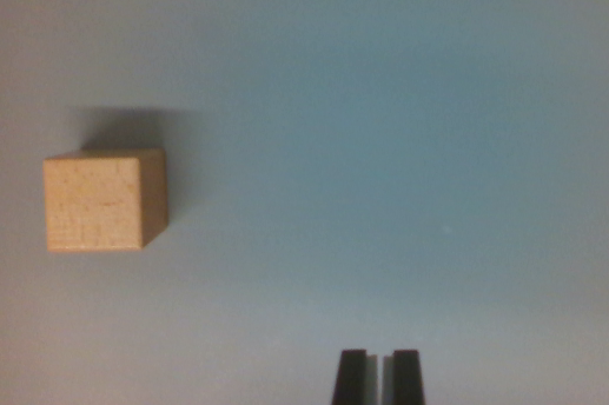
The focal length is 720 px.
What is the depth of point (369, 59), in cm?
38.3
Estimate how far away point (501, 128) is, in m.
0.386
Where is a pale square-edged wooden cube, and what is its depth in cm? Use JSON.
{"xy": [106, 196], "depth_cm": 34.1}
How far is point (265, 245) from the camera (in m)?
0.386
